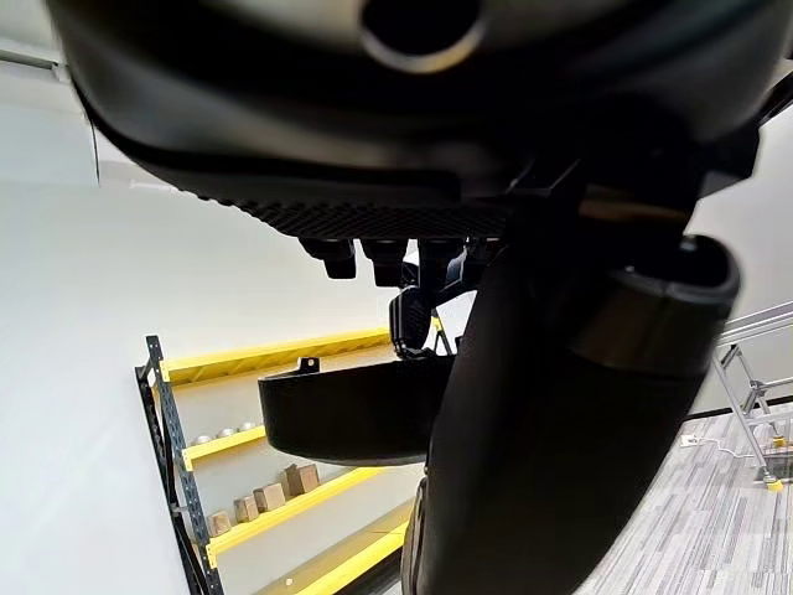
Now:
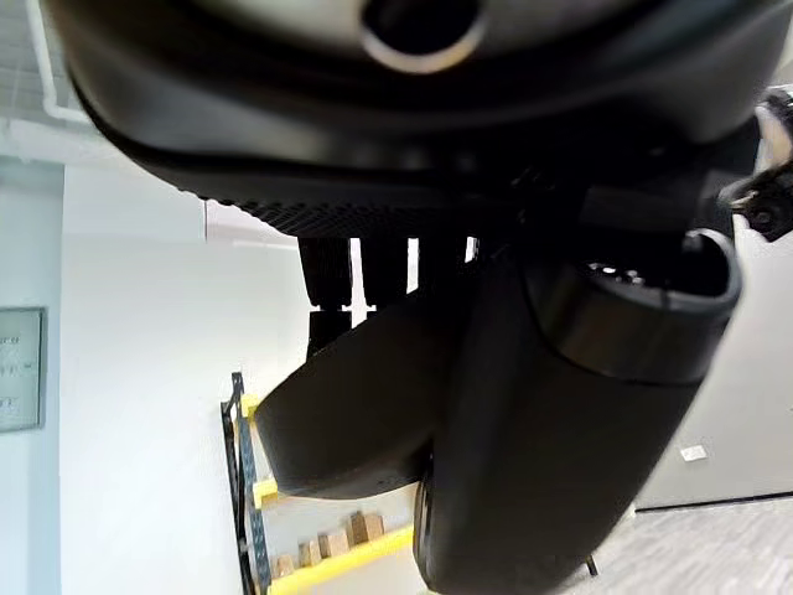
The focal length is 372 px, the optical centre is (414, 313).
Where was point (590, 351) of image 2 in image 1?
on the gripper
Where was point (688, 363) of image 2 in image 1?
on the gripper
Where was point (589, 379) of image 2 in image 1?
on the gripper
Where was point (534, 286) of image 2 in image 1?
on the gripper
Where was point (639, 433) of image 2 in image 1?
on the gripper
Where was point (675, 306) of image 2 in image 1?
on the gripper
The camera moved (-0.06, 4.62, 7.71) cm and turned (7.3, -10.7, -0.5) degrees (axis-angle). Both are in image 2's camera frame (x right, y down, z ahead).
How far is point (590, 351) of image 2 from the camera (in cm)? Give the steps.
In image 1: it moves with the camera, so can't triangulate
Estimated depth: about 6.0 cm
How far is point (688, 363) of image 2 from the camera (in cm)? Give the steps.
In image 1: it moves with the camera, so can't triangulate
Estimated depth: about 6.3 cm
